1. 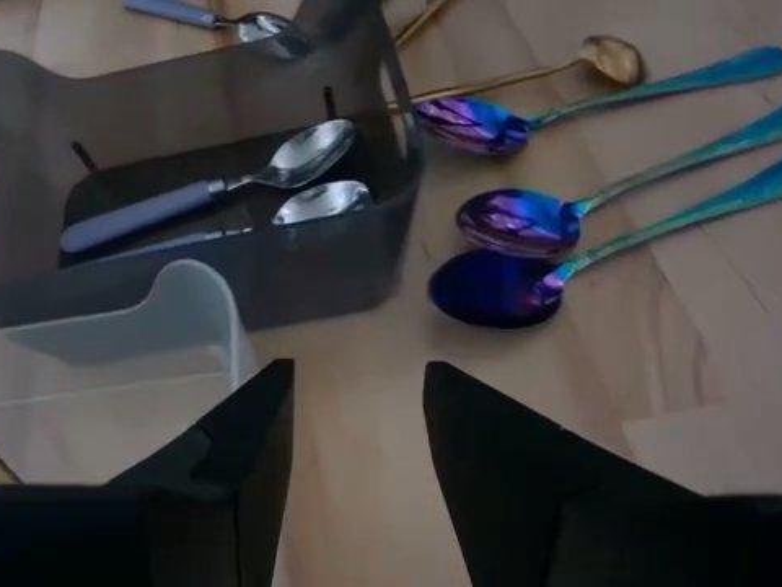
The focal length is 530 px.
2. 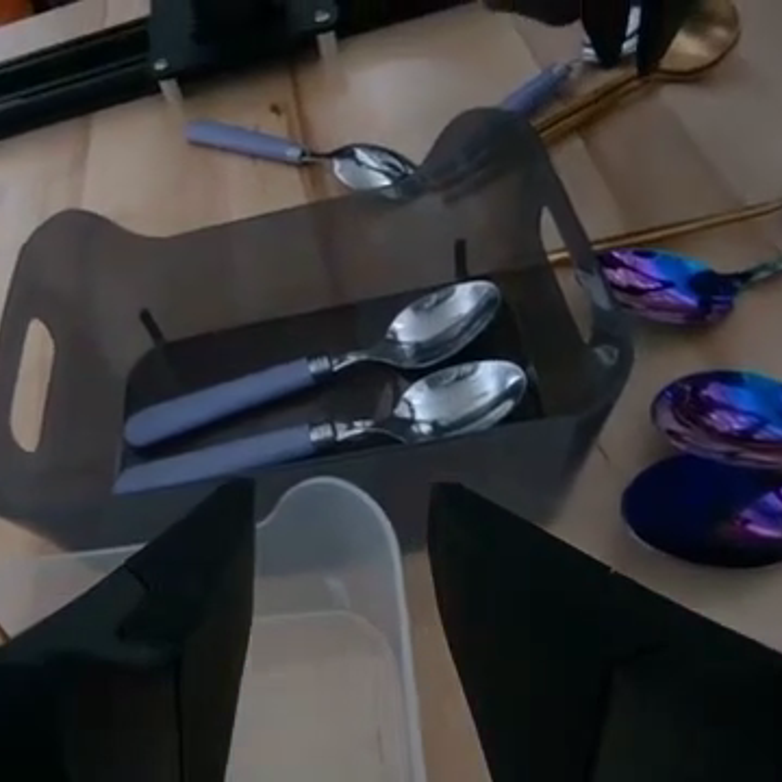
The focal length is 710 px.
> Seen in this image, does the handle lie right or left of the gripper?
left
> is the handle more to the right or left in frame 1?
right
